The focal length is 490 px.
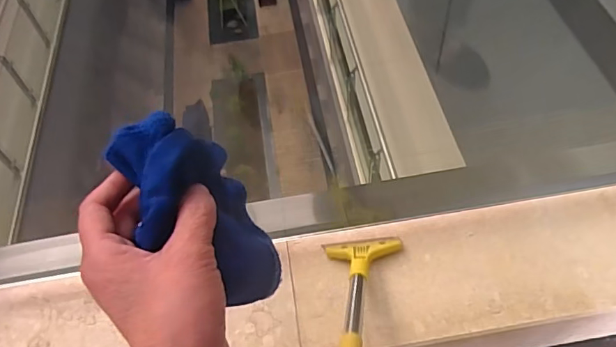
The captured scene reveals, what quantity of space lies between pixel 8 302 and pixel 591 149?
3.086ft

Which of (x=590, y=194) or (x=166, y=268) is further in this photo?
(x=590, y=194)

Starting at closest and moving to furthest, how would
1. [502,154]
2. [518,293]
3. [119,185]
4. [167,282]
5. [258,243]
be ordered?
[167,282] → [119,185] → [258,243] → [518,293] → [502,154]

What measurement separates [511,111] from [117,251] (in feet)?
2.77

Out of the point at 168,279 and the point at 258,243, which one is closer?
the point at 168,279

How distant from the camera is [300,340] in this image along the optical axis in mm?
592

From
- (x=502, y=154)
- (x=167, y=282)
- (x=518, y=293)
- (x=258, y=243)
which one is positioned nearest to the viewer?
(x=167, y=282)

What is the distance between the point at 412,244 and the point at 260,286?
1.131 ft

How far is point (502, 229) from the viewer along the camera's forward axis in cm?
64.6

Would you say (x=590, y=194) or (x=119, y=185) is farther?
(x=590, y=194)

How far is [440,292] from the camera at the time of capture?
604 millimetres

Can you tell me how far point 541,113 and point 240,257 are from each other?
2.519 feet

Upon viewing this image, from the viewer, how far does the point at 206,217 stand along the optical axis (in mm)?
267

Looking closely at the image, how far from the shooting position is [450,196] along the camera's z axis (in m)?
0.99

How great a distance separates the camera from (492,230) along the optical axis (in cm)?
64.7

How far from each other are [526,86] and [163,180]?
81.8 centimetres

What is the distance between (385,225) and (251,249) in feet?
1.19

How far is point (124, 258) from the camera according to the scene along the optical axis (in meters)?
0.26

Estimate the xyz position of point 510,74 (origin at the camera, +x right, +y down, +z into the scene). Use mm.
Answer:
(377, -185, 914)

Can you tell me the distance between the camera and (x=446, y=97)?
177.7 centimetres

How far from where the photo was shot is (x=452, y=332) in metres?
0.57

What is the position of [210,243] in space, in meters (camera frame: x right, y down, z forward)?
(-0.052, 0.037, 0.263)

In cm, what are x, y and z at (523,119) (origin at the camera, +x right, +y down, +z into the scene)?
(40.4, -10.1, 91.9)
